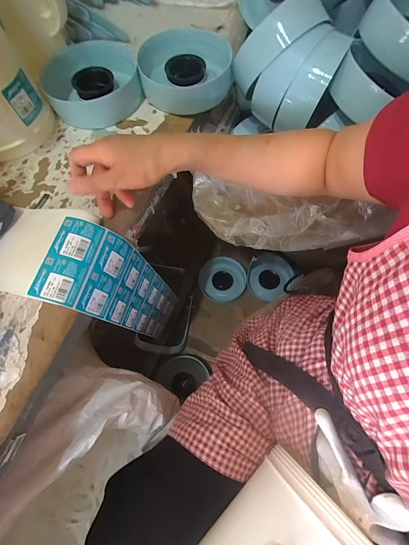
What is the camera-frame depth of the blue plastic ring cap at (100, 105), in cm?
47.9
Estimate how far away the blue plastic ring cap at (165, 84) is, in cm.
47.4
